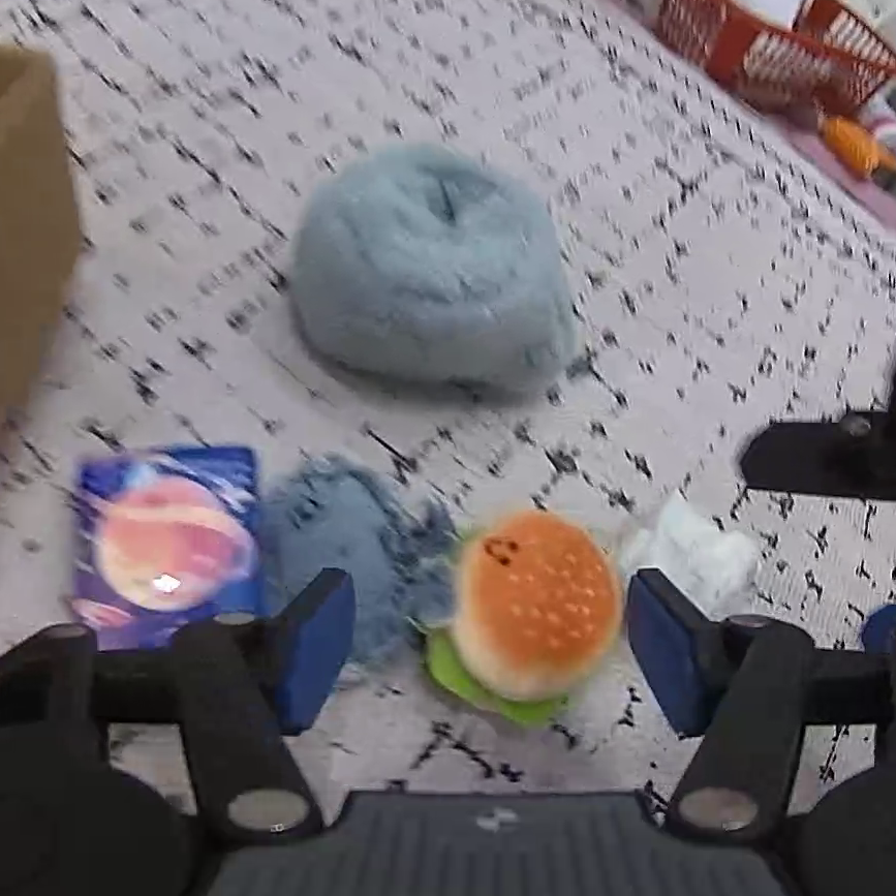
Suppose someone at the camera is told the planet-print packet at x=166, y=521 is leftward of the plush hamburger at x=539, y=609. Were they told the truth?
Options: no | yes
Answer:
yes
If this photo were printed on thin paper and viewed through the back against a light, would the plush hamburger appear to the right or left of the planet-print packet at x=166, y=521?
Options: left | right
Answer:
left
